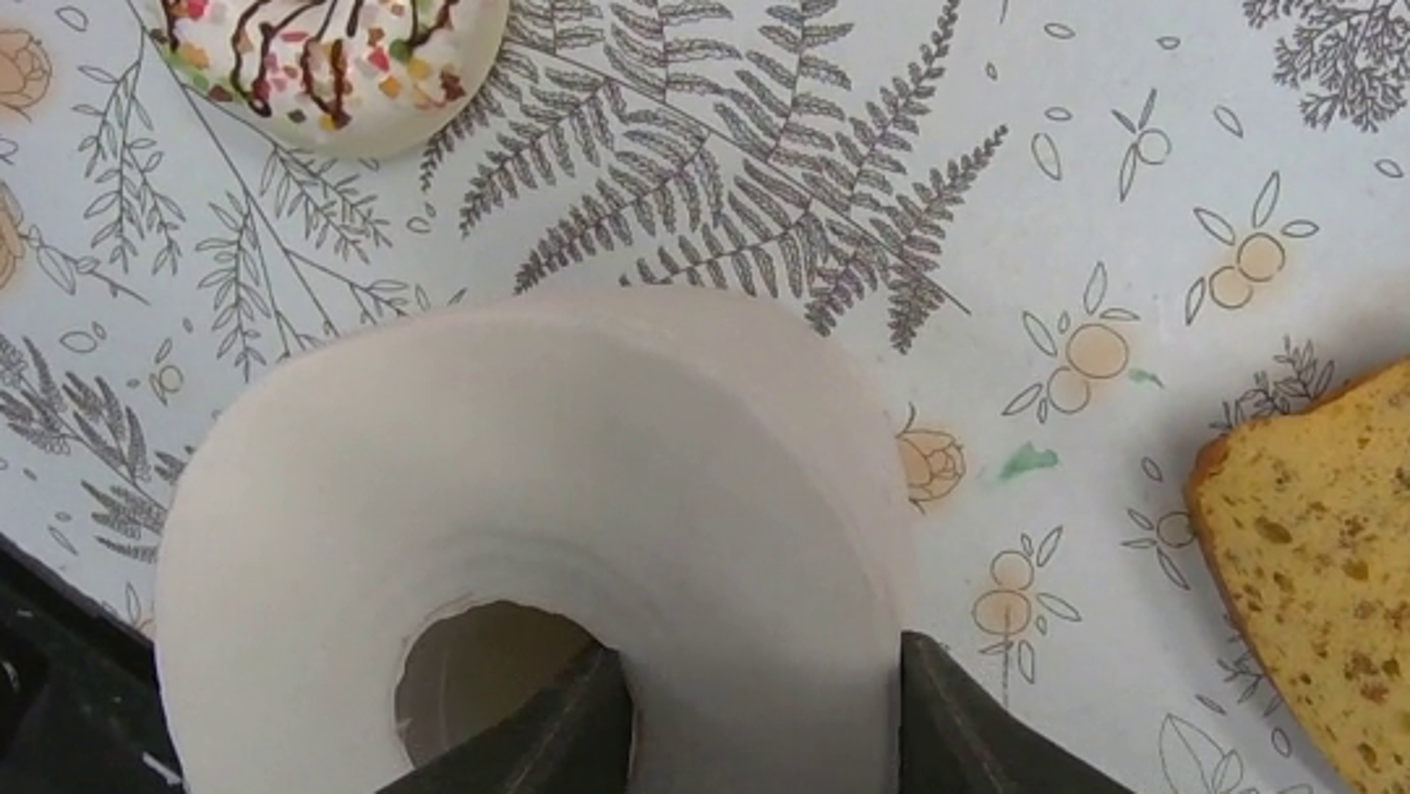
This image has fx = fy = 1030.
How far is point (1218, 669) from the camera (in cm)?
23.0
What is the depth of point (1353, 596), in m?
0.198
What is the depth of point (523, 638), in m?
0.151
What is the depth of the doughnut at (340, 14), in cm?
19.0
